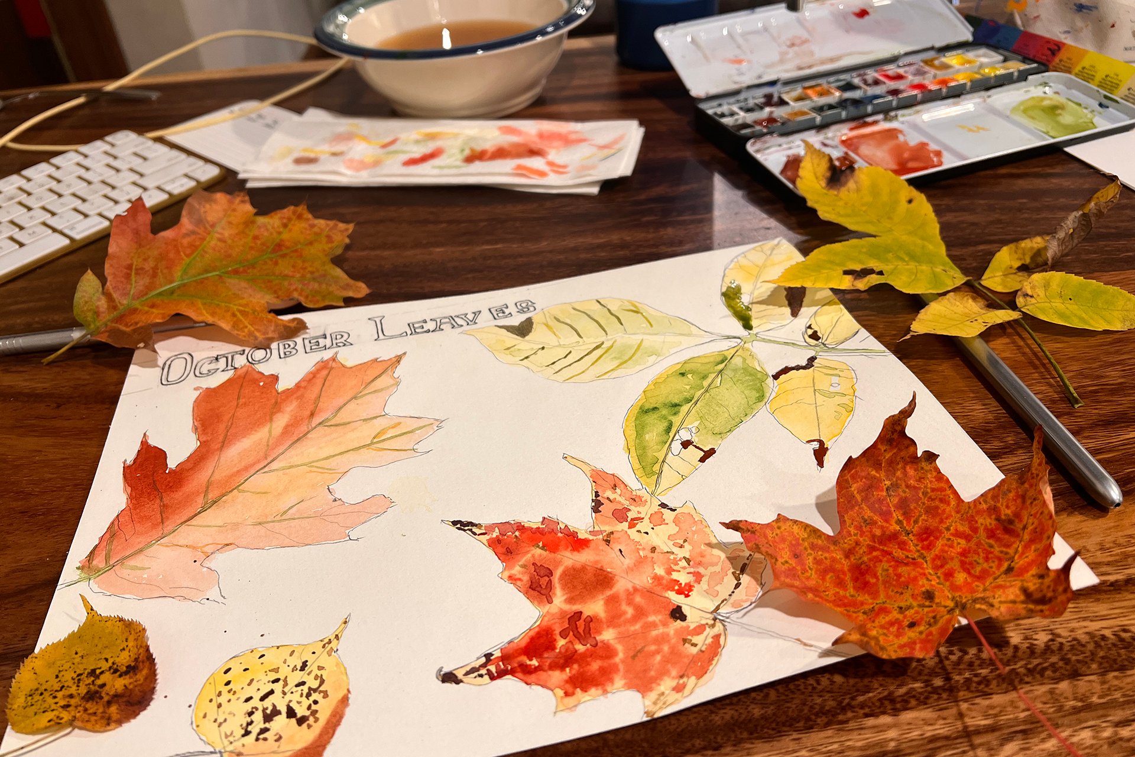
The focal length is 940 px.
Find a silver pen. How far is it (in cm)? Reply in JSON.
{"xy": [1041, 419], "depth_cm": 28.4}
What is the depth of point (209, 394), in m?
0.324
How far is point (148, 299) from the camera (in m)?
0.345
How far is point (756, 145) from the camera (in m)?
0.419
